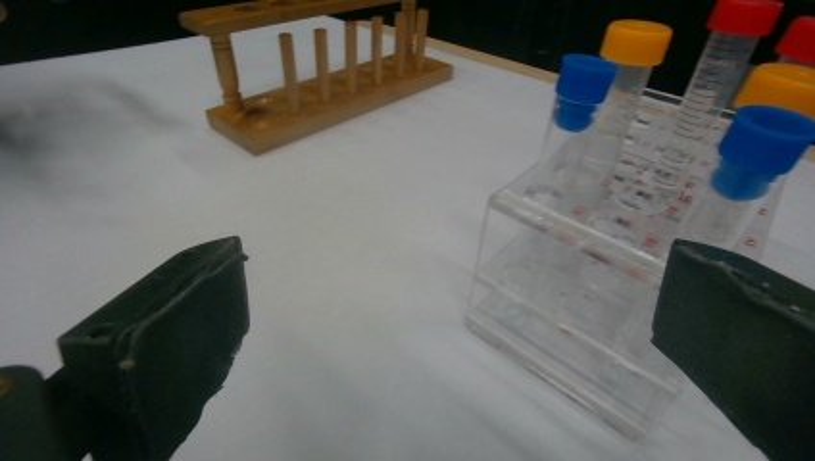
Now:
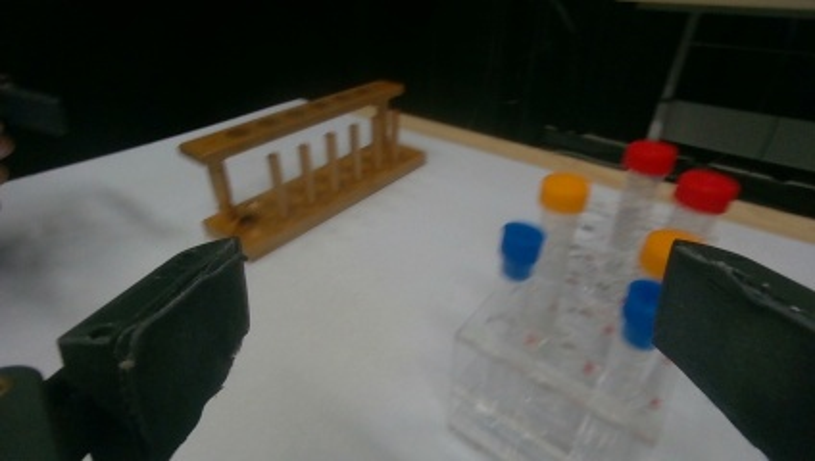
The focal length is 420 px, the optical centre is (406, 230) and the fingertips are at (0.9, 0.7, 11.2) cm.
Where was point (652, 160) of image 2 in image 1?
[750, 13]
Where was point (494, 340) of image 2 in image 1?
[536, 209]
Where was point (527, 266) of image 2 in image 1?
[590, 108]
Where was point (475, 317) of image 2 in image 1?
[514, 185]
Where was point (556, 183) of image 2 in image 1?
[627, 26]
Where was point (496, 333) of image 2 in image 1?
[539, 202]
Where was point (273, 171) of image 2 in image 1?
[286, 63]
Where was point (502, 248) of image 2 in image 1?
[557, 90]
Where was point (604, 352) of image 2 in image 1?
[668, 230]
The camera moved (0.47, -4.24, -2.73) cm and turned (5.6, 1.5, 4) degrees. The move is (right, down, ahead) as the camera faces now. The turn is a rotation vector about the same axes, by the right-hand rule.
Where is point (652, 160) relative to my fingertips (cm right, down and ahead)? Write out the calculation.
Same point in image 1: (750, 13)
Lens distortion: small
Without the rotation = (750, 13) rotated by (-5.6, -1.5, -4) degrees = (704, 45)
Parallax in y = 45 - 160 = -115 px
Pixels from centre = 45 - 230 = -185 px
Depth = (focal length × move down - pixels from centre × move ahead) / parallax = (420 × (-4.24) - (-185) × (-2.73)) / (-115) = (-1780.8 - 505.05) / (-115) = -2285.85 / (-115) = 19.9 cm
Right of the camera = (x - centre x) × depth / focal length = (652 - 406) × 19.9 / 420 = 11.7 cm
Down from the camera = (y - centre y) × depth / focal length = (160 - 230) × 19.9 / 420 = -3.3 cm
Offset = (right, down, depth) - fingertips = (11.7, -3.3, 19.9) - (0.9, 0.7, 11.2) = (10.8, -4.0, 8.7) cm
If I closed now, would that point be between the fingertips? no
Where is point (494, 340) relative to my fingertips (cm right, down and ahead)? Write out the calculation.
Same point in image 1: (536, 209)
Lens distortion: small
Without the rotation = (536, 209) rotated by (-5.6, -1.5, -4) degrees = (524, 241)
Parallax in y = 241 - 340 = -99 px
Pixels from centre = 241 - 230 = 11 px
Depth = (focal length × move down - pixels from centre × move ahead) / parallax = (420 × (-4.24) - 11 × (-2.73)) / (-99) = (-1780.8 - (-30.03)) / (-99) = -1750.77 / (-99) = 17.7 cm
Right of the camera = (x - centre x) × depth / focal length = (494 - 406) × 17.7 / 420 = 3.7 cm
Down from the camera = (y - centre y) × depth / focal length = (340 - 230) × 17.7 / 420 = 4.6 cm
Offset = (right, down, depth) - fingertips = (3.7, 4.6, 17.7) - (0.9, 0.7, 11.2) = (2.8, 3.9, 6.5) cm
If I closed now, would that point be between the fingertips? no
